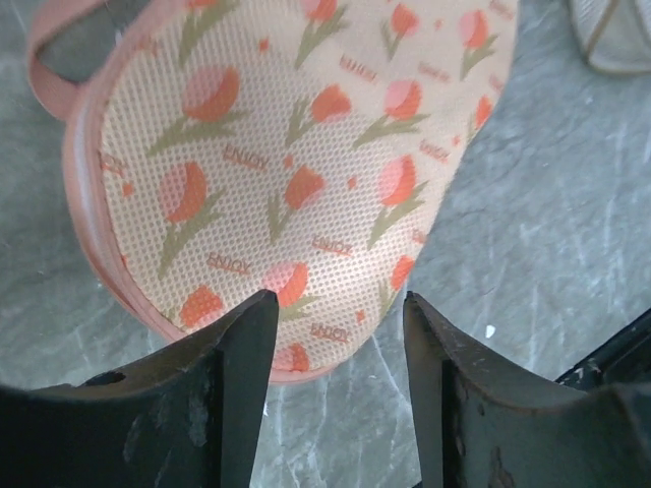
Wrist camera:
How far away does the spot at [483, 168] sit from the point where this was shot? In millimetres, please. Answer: That's 313 millimetres.
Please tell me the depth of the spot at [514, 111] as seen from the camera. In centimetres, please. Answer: Depth: 32.3 centimetres.
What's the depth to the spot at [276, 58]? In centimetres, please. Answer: Somewhere near 21.4 centimetres.
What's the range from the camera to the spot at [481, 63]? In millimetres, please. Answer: Maybe 274 millimetres.
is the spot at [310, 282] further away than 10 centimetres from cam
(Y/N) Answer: Y
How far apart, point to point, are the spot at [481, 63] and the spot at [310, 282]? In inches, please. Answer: About 7.0 inches, straight-line.
